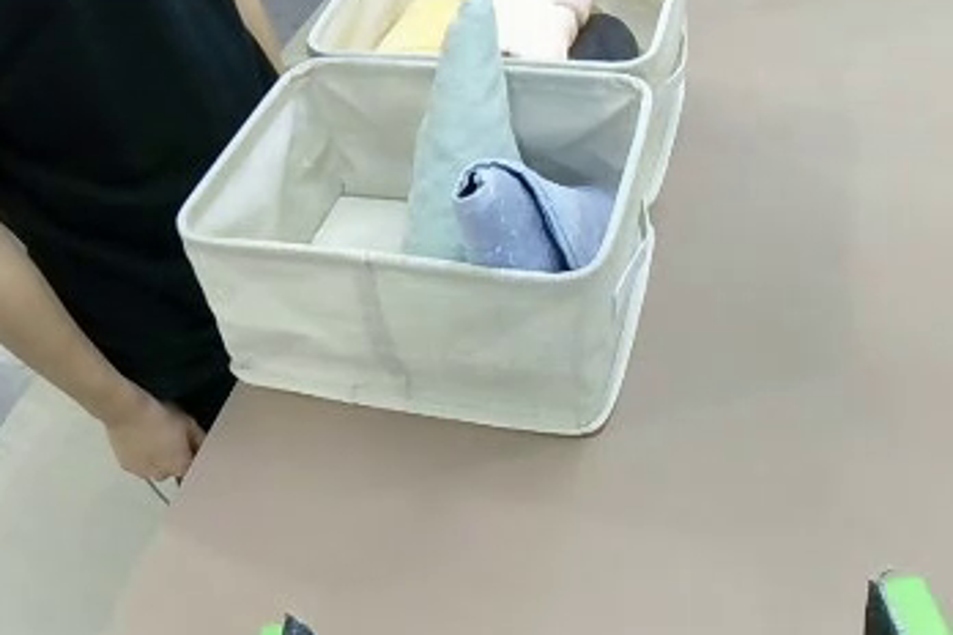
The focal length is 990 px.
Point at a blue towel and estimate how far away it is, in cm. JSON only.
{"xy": [532, 223], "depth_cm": 57.0}
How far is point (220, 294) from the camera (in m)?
0.63
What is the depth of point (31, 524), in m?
1.72
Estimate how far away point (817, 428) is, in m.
0.63
